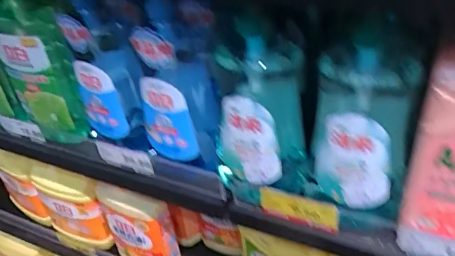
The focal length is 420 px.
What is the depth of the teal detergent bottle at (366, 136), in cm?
45.3
